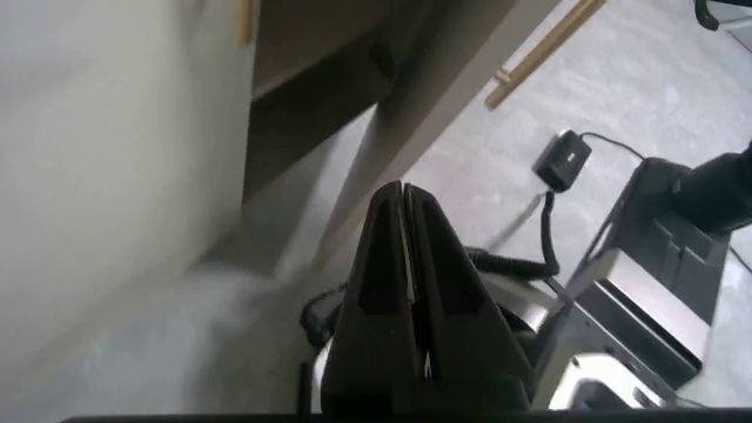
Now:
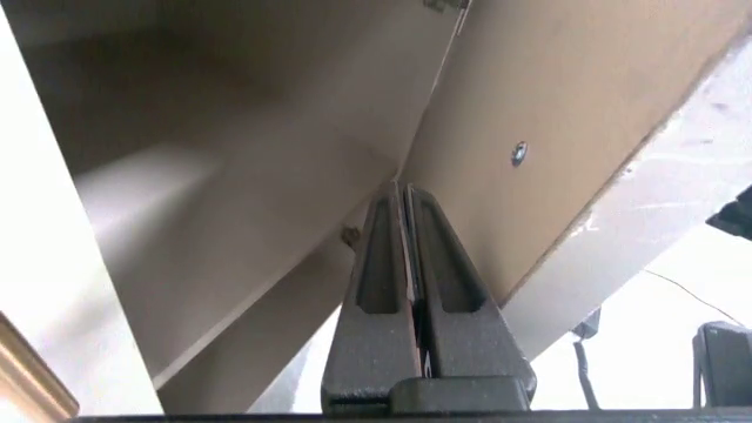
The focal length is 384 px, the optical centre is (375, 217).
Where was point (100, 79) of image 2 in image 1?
out of view
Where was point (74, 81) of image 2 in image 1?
out of view
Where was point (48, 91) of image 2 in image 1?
out of view
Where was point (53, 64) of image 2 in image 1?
out of view
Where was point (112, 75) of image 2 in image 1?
out of view
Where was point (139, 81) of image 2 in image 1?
out of view
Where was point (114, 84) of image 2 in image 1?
out of view
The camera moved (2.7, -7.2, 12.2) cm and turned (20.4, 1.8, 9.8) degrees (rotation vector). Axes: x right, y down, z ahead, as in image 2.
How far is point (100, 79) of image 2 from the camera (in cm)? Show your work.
Match in image 1: out of view, so can't triangulate
Estimated depth ≈ 46.4 cm
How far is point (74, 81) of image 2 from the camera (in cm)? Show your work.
Match in image 1: out of view, so can't triangulate
Estimated depth ≈ 44.7 cm
